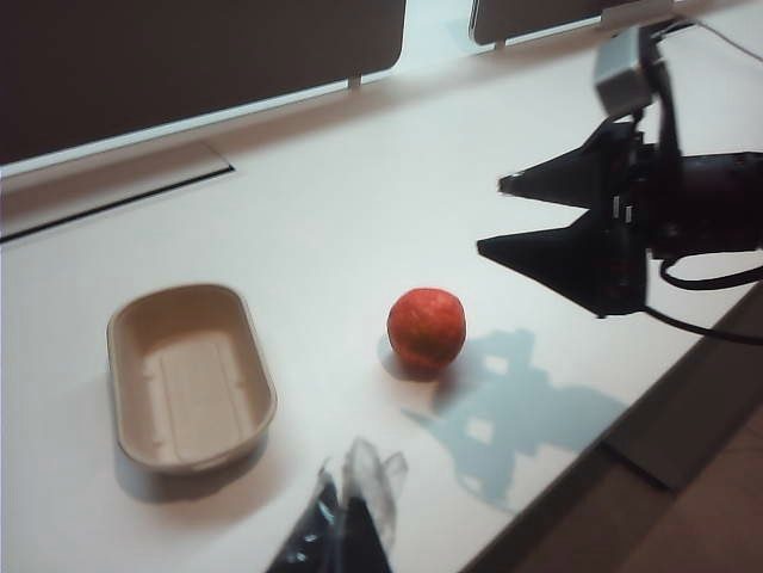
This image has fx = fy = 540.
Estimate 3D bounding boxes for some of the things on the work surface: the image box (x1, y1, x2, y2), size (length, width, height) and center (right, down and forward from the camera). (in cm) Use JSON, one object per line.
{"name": "red apple", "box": [387, 288, 466, 370], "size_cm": [6.6, 4.7, 7.4], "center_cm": [3.8, 4.9, 48.7]}
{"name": "beige plastic tray", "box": [107, 284, 277, 474], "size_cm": [18.7, 11.2, 5.0], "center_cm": [-15.6, 7.9, 45.4]}

